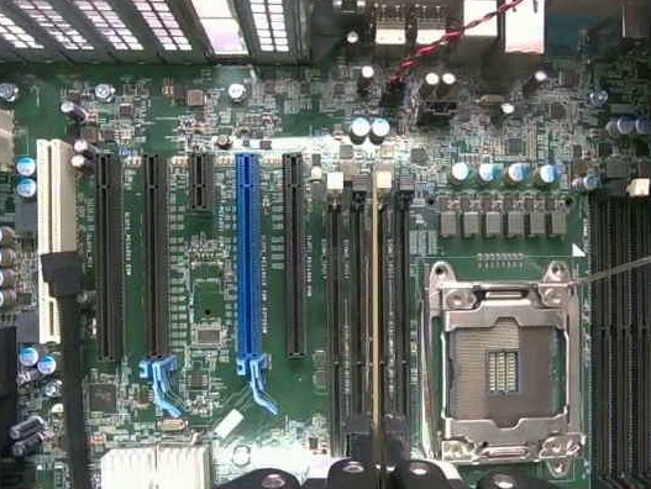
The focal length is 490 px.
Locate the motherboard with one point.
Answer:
(204, 288)

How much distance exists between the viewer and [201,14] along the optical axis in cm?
18.9

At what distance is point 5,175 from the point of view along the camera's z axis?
225mm

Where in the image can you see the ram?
(374, 325)

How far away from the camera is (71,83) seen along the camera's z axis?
227mm

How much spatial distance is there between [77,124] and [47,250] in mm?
59

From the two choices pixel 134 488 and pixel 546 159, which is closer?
pixel 134 488

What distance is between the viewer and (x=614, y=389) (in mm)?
222

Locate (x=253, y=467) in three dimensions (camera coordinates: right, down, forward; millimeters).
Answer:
(-33, 102, 219)

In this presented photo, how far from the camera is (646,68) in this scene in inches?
9.17

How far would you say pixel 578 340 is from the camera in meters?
0.223

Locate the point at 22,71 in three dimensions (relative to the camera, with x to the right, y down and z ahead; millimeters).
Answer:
(-136, -78, 227)

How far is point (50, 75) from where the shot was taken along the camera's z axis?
0.746 feet

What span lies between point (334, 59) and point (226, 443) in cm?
18.4

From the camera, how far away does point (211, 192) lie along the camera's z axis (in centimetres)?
22.2

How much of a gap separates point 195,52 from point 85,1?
4.9 centimetres

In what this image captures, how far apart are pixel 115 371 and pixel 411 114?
18.0cm
